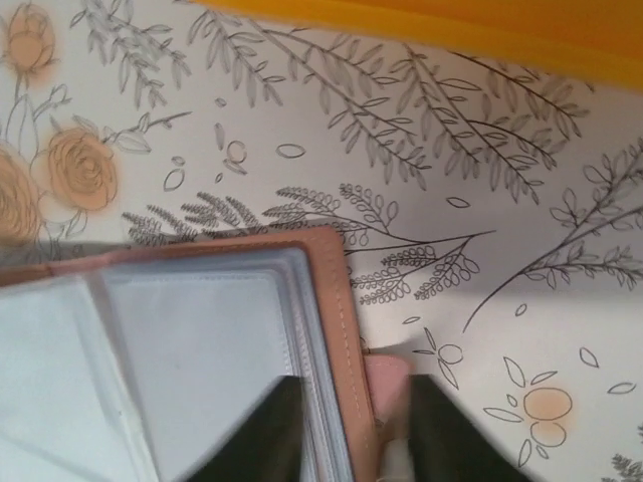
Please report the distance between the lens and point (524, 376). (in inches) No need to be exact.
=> 5 in
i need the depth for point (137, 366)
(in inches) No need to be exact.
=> 6 in
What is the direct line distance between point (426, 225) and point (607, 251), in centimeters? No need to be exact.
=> 4 cm
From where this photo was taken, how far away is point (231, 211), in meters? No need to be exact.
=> 0.13 m
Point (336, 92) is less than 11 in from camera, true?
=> yes
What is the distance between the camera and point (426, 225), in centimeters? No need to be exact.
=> 11 cm
